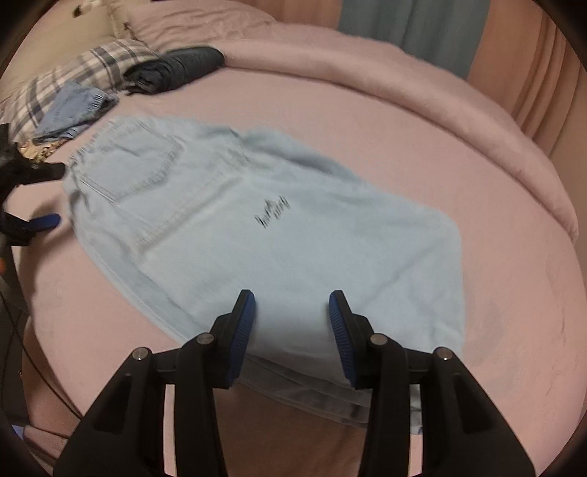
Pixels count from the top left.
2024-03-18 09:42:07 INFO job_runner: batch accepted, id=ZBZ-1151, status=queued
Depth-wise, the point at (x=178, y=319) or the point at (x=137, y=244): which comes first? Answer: point at (x=178, y=319)
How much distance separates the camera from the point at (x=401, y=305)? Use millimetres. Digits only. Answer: 143
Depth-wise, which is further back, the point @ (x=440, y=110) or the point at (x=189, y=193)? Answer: point @ (x=440, y=110)
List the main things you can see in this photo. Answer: Light blue garment, pink bedding, folded dark cloth, checked fabric, folded blue cloth, curtains, black gripper fingers.
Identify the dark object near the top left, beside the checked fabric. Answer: It is a rolled or folded dark piece of cloth.
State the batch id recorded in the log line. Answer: The batch id in the log line is ZBZ-1151.
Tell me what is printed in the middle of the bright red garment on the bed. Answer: The garment is light blue, not red; it has a small dark mark.
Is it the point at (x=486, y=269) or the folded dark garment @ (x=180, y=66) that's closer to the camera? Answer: point at (x=486, y=269)
